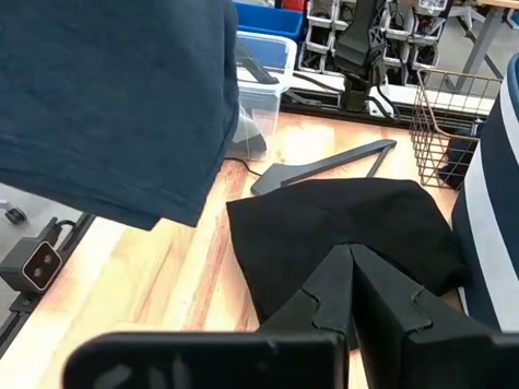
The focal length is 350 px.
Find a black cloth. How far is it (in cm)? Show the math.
Position in the image: (317, 214)
Opposite edges: (237, 259), (447, 226)
Span in the image = √((447 − 237)² + (259 − 226)²) = 213 px
Real span ≈ 26.9 cm
Depth = focal length × real span ÷ span in the image = 350 × 26.9 ÷ 213 = 44.2 cm
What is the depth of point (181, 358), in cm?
3.5
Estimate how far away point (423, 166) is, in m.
0.646
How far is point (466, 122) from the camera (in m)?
0.744
